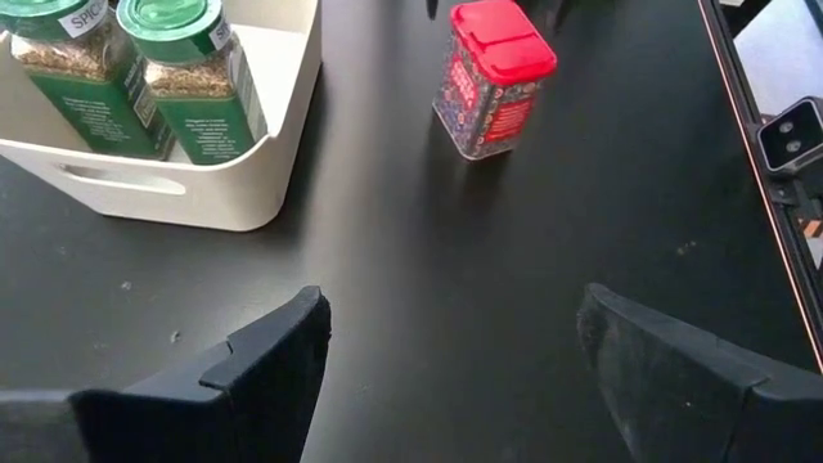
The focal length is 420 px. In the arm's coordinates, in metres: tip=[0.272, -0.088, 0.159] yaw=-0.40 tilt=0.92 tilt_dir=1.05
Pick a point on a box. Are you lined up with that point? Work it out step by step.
Box: at (495, 77)
Going straight down, the gripper lands at: (394, 410)
Error right in the picture: about 0.044 m
Error up in the picture: about 0.164 m
Picture right, in the arm's axes = (cos(yaw), sin(yaw)) = (cos(-0.40), sin(-0.40)) = (0.921, -0.389)
Picture up, in the arm's axes = (-sin(yaw), cos(yaw)) = (0.389, 0.921)
Move = error right * picture right + error up * picture up = 0.044 * (0.921, -0.389) + 0.164 * (0.389, 0.921) = (0.104, 0.134) m
Goal = tip + move = (0.272, -0.088) + (0.104, 0.134) = (0.376, 0.046) m
Length of the move = sqrt(0.104^2 + 0.134^2) = 0.170 m
Lined up (within 0.02 m)? 0.170 >= 0.02, so no
